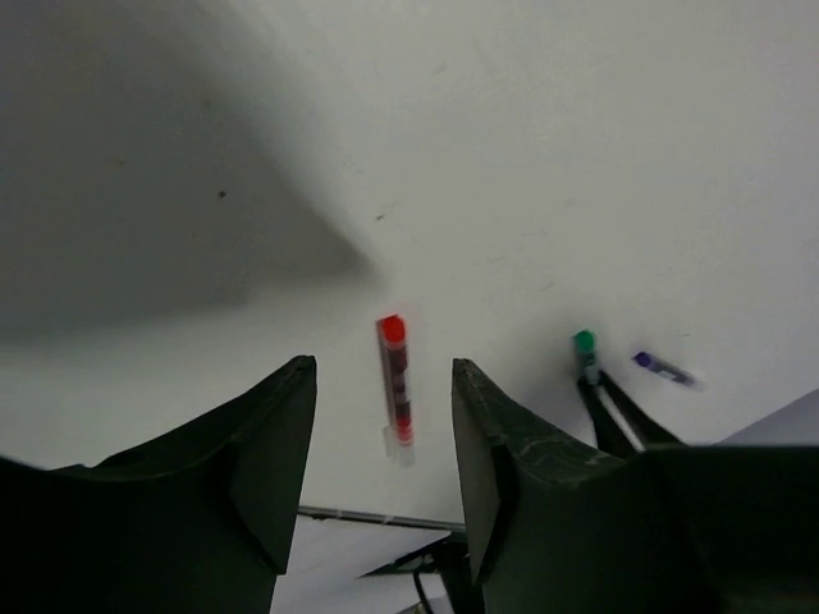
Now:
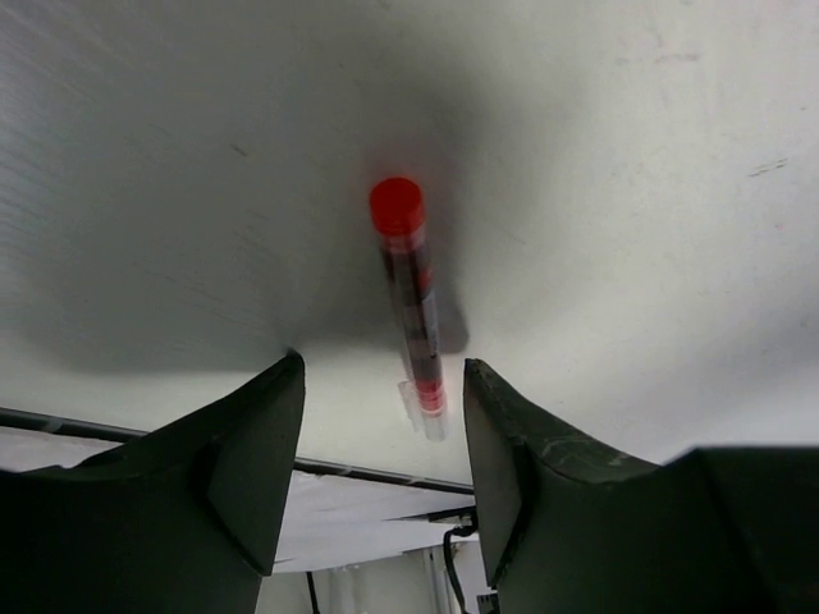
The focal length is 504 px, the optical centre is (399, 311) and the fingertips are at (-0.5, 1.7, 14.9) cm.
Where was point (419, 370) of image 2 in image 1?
[399, 411]
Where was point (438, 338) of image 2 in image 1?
[411, 390]
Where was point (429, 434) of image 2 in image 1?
[403, 463]
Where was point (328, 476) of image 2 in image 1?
[324, 520]
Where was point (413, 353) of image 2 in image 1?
[397, 400]
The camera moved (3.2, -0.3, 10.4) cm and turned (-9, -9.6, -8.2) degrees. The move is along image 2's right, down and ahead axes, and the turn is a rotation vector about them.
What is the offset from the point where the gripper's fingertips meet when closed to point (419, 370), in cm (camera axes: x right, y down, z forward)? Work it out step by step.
Match in image 1: (399, 411)
Lens distortion: small
Without the rotation = (399, 411) rotated by (9, 9.6, 8.2) degrees = (475, 336)
Shift in x = 475 - 419 = 56 px
Pixels from centre = 475 - 399 = 76 px
Depth = (focal length × move right - pixels from centre × move ahead) / shift = (504 × 3.2 - 76 × 10.4) / 56 = (1612.8 - 790.4) / 56 = 822.4 / 56 = 14.7 cm
Right of the camera = (x - centre x) × depth / focal length = (419 - 399) × 14.7 / 504 = 0.6 cm
Down from the camera = (y - centre y) × depth / focal length = (370 - 311) × 14.7 / 504 = 1.7 cm
From the fingertips = (right, down, depth) - fingertips = (0.6, 1.7, 14.7) - (-0.5, 1.7, 14.9) = (1.1, 0.0, -0.2) cm
Between the fingers? yes
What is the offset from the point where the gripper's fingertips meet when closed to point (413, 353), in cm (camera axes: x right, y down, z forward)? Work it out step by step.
Match in image 1: (397, 400)
Lens distortion: small
Without the rotation = (397, 400) rotated by (9, 9.6, 8.2) degrees = (474, 325)
Shift in x = 474 - 413 = 61 px
Pixels from centre = 474 - 399 = 75 px
Depth = (focal length × move right - pixels from centre × move ahead) / shift = (504 × 3.2 - 75 × 10.4) / 61 = (1612.8 - 780) / 61 = 832.8 / 61 = 13.7 cm
Right of the camera = (x - centre x) × depth / focal length = (413 - 399) × 13.7 / 504 = 0.4 cm
Down from the camera = (y - centre y) × depth / focal length = (353 - 311) × 13.7 / 504 = 1.1 cm
From the fingertips = (right, down, depth) - fingertips = (0.4, 1.1, 13.7) - (-0.5, 1.7, 14.9) = (0.9, -0.6, -1.2) cm
Between the fingers? maybe
